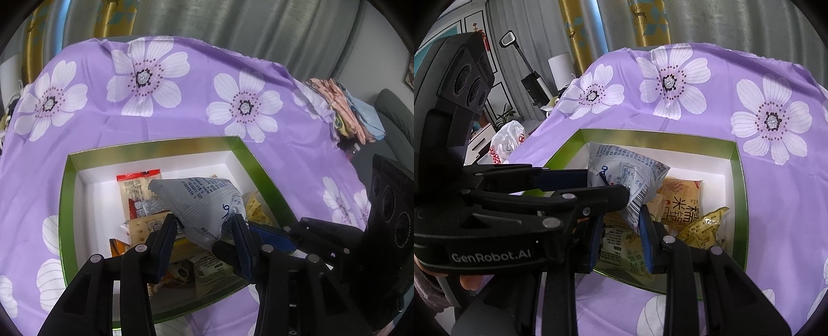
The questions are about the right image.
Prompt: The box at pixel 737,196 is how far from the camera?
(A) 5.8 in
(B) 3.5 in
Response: (A)

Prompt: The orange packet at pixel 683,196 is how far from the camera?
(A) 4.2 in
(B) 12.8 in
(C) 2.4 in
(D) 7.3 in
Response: (D)

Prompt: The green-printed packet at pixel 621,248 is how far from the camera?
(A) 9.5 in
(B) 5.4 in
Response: (B)

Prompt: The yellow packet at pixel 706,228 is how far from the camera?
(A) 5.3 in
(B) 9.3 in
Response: (A)

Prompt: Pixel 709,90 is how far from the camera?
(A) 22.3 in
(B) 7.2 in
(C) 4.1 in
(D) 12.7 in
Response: (D)

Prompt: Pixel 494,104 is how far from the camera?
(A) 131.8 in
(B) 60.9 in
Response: (B)

